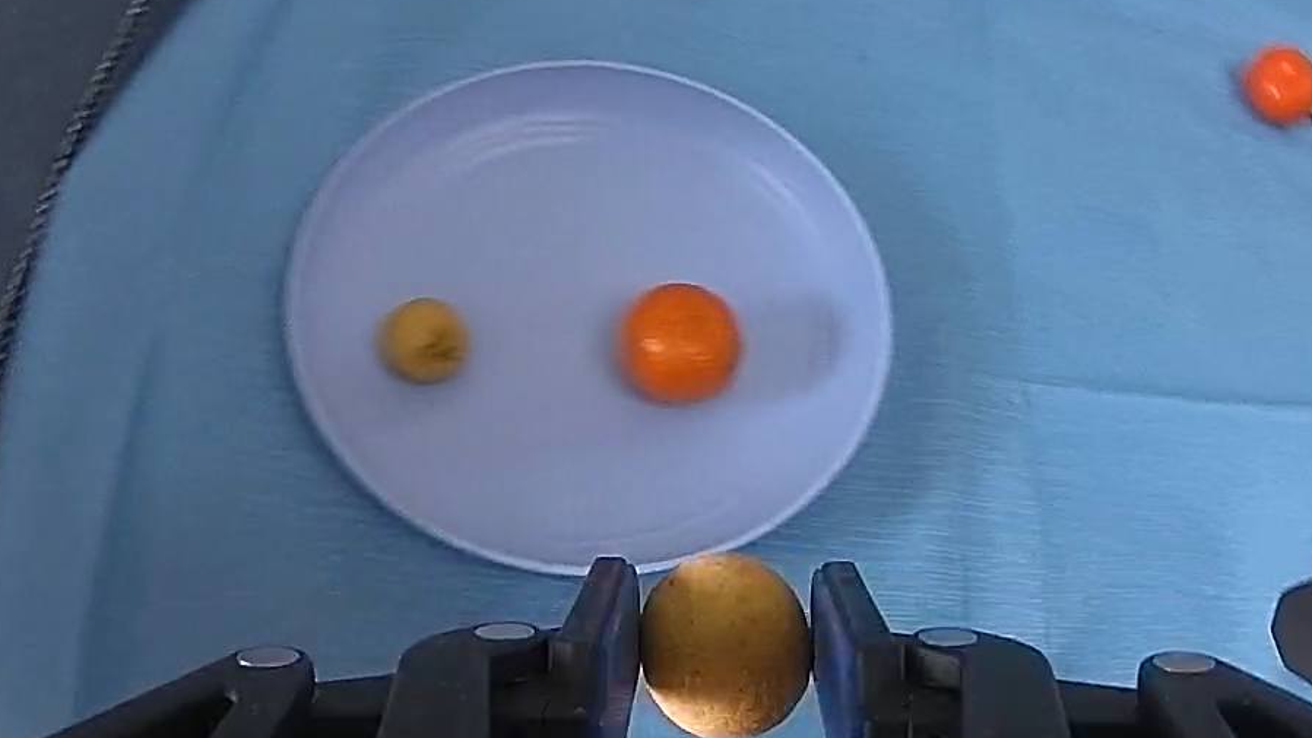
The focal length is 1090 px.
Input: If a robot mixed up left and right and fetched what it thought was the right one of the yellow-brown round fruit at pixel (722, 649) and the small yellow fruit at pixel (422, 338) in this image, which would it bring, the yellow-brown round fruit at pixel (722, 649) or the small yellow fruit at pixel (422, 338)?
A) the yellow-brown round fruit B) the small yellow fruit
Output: B
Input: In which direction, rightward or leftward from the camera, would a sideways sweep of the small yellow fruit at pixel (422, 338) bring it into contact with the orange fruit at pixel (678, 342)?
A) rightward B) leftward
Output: A
